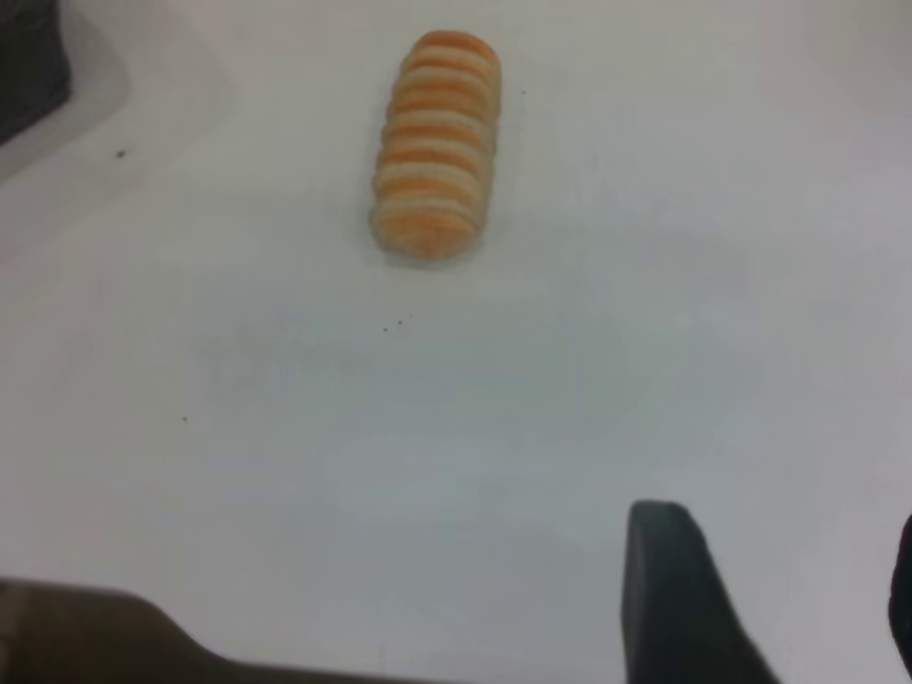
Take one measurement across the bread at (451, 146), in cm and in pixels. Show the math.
Real size ≈ 6.1 cm
Edge pixels: (384, 138), (493, 152)
Size in pixels = √((493 − 384)² + (152 − 138)²) = 110 px
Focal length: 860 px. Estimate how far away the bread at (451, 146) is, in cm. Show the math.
Depth = focal length × real size / size in pixels = 860 × 6.1 / 110 = 47.7 cm
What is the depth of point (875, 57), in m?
0.565
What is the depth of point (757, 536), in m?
0.427
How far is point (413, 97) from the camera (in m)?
0.487
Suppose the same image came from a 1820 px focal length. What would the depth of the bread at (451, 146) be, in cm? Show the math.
Depth = focal length × real size / size in pixels = 1820 × 6.1 / 110 = 100.9 cm
